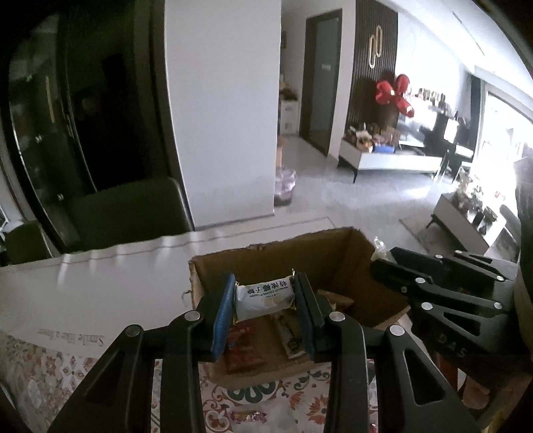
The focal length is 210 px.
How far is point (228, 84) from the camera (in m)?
0.86
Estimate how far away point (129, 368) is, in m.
0.04
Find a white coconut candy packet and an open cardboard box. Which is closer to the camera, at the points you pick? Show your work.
White coconut candy packet: at (263, 296), depth: about 11.4 cm
Open cardboard box: at (336, 253), depth: about 30.2 cm
Compare the depths: 11.4 < 30.2
Closer: white coconut candy packet
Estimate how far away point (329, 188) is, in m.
1.99
